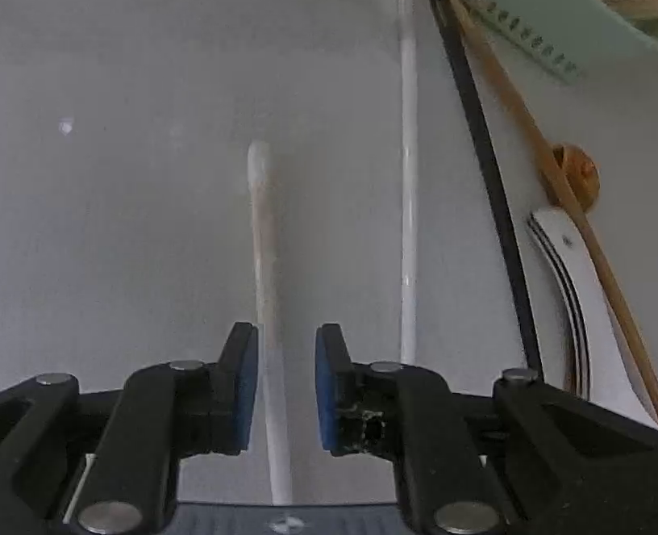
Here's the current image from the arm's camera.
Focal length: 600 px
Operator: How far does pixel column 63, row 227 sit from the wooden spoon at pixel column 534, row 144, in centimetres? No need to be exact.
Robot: Roughly 19 cm
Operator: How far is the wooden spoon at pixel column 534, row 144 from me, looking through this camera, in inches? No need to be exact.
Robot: Roughly 10 in
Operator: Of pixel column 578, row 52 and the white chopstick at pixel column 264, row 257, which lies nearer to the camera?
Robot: The white chopstick at pixel column 264, row 257
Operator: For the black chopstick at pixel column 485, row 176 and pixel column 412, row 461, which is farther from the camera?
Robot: The black chopstick at pixel column 485, row 176
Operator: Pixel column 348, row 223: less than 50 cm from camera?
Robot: Yes
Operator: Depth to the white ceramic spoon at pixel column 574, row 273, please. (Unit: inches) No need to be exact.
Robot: Roughly 9 in
